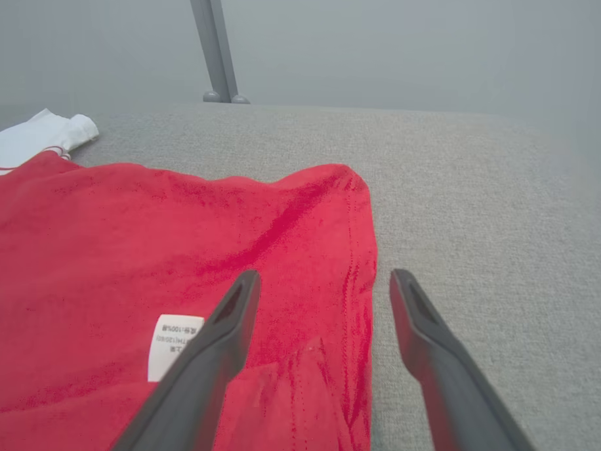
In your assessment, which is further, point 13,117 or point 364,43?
point 364,43

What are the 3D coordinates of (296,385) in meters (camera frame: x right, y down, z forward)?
(-0.002, 0.070, 0.138)

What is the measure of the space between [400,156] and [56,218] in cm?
26.3

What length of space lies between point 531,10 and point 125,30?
0.70 metres

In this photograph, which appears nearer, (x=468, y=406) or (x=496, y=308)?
(x=468, y=406)

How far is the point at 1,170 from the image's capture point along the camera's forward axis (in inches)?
10.81

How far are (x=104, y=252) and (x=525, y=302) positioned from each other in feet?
0.83

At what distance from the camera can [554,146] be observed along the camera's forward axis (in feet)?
1.01

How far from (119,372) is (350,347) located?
10.8cm

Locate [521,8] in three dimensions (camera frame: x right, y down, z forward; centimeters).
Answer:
(34.1, -33.7, 49.2)

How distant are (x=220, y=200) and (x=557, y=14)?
1.993 ft

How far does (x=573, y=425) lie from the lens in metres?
0.13

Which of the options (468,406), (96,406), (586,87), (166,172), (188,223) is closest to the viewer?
(468,406)

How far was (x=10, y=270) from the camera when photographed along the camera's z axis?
0.19m

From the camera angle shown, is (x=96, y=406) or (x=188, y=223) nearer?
(x=96, y=406)

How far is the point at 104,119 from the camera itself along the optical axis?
0.35m

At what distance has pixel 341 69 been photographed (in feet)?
2.00

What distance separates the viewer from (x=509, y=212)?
235 millimetres

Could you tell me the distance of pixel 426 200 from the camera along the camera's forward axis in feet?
0.79

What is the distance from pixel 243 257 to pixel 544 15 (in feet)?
2.02

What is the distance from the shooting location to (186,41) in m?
0.64

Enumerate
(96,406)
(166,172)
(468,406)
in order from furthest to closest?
(166,172) → (96,406) → (468,406)

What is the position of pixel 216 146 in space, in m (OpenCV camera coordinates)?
(-0.075, -0.071, 0.300)
